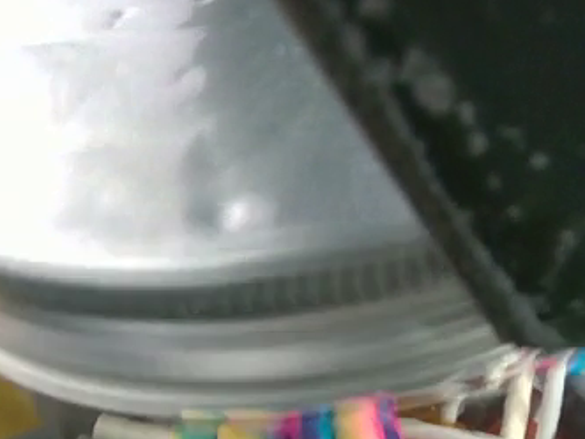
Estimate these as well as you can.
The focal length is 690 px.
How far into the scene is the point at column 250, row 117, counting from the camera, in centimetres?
5.9
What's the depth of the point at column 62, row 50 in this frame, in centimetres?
7.0
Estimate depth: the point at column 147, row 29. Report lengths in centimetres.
7.1
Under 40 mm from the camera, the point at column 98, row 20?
No.
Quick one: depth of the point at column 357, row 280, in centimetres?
4.7
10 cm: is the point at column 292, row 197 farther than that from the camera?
No.
